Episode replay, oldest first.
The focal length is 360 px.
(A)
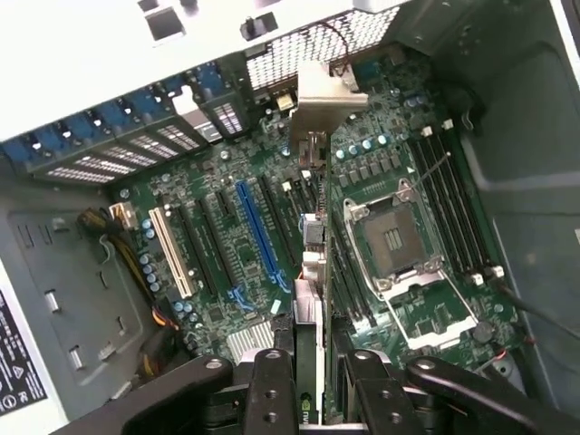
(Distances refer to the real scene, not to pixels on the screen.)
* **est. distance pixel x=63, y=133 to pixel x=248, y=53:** 125 mm
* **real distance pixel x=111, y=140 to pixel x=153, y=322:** 180 mm
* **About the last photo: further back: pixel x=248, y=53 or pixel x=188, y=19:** pixel x=188, y=19
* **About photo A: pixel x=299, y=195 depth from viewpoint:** 328 mm
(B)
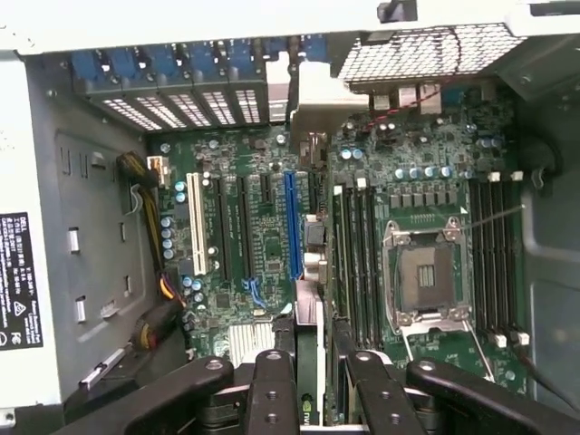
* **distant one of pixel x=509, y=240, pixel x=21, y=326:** pixel x=509, y=240
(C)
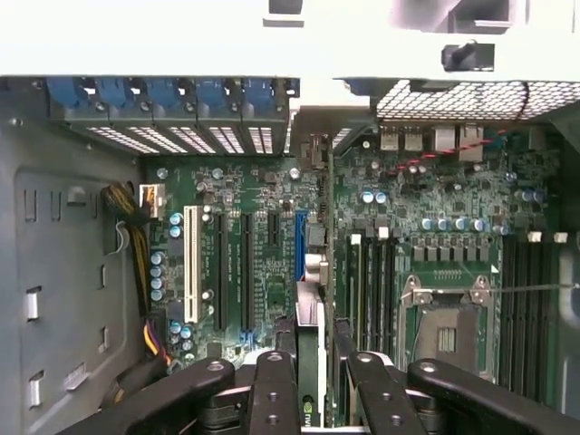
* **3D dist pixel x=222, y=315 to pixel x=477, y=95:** 218 mm
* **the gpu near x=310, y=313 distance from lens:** 137 mm
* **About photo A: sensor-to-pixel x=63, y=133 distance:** 219 mm
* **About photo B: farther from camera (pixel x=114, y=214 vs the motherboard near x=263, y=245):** the motherboard near x=263, y=245
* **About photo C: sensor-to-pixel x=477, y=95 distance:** 186 mm
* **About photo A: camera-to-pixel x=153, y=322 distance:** 331 mm
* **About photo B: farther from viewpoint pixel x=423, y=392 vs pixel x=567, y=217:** pixel x=567, y=217
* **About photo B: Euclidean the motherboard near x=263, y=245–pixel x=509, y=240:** 221 mm
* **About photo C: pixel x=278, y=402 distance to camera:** 80 mm
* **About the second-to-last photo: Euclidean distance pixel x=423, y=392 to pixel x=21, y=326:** 179 mm
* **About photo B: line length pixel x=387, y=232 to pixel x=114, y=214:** 219 mm
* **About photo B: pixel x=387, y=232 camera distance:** 315 mm
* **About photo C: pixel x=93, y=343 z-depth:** 206 mm
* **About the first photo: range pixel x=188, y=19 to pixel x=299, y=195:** 202 mm
